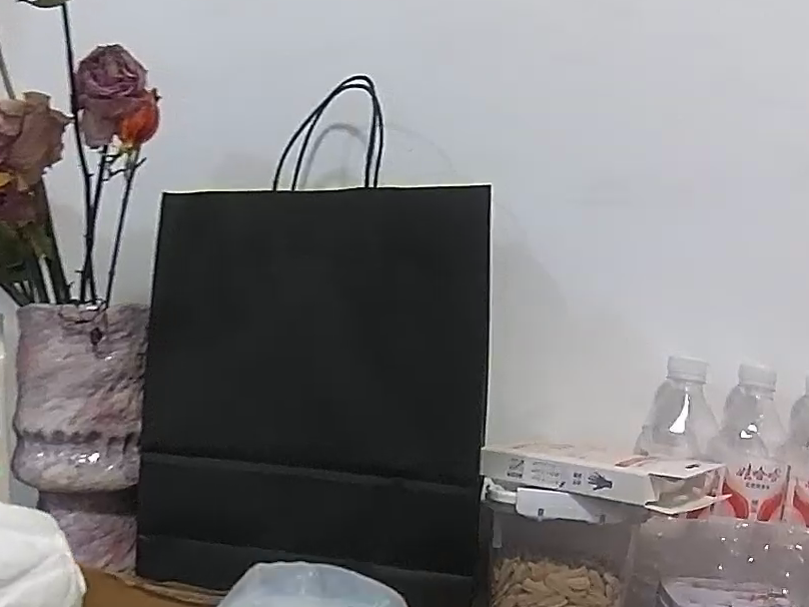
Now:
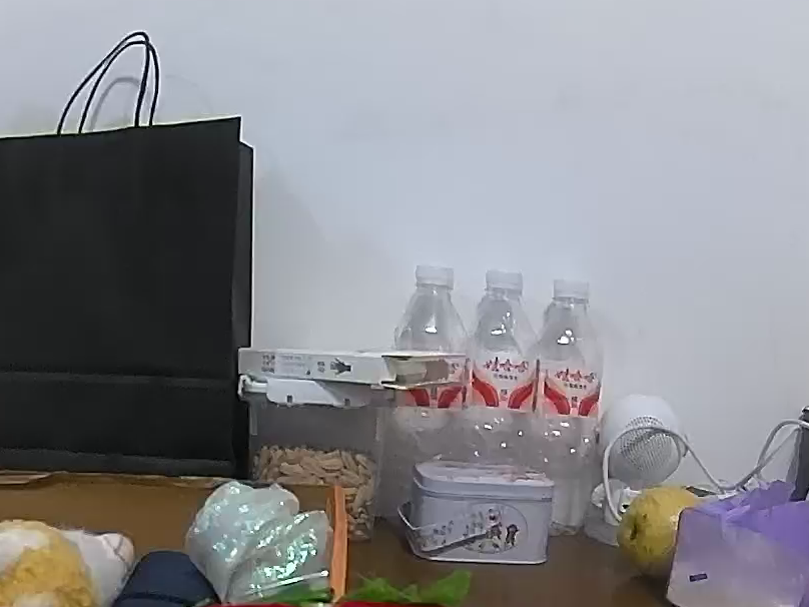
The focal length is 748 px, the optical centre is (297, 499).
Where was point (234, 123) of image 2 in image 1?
[484, 191]
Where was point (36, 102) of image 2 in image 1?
[242, 151]
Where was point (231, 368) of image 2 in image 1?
[472, 468]
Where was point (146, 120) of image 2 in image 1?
[375, 178]
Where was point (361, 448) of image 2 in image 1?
[610, 566]
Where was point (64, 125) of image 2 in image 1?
[280, 180]
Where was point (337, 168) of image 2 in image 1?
[580, 240]
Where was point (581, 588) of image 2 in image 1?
out of view
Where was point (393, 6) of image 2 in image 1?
[631, 56]
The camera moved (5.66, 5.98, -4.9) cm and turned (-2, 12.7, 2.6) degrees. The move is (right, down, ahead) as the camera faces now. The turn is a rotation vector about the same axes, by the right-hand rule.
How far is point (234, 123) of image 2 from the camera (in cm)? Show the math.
Match in image 1: (484, 191)
Lens distortion: too large to triangulate
Depth ≈ 49.4 cm
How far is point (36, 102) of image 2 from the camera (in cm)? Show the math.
Match in image 1: (242, 151)
Lens distortion: too large to triangulate
Depth ≈ 60.8 cm
